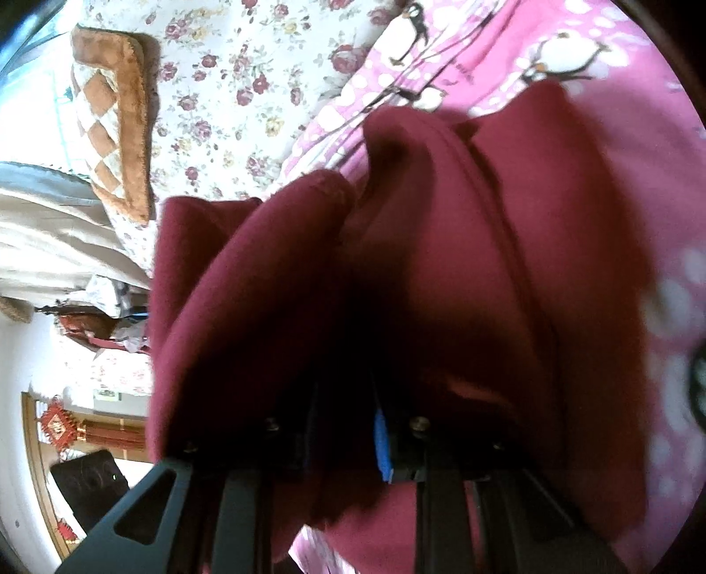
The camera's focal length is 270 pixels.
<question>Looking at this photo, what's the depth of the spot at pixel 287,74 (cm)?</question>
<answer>Roughly 16.2 cm from the viewpoint.</answer>
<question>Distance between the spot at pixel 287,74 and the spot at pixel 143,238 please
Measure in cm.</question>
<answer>I get 54.8 cm.</answer>
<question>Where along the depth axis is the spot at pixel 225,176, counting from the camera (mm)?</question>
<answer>I'd estimate 296 mm.</answer>
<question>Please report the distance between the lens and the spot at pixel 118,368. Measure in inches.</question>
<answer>Around 49.4 in.</answer>
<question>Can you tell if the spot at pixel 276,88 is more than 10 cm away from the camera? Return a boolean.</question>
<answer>True</answer>
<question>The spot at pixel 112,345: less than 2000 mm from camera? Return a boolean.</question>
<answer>True</answer>
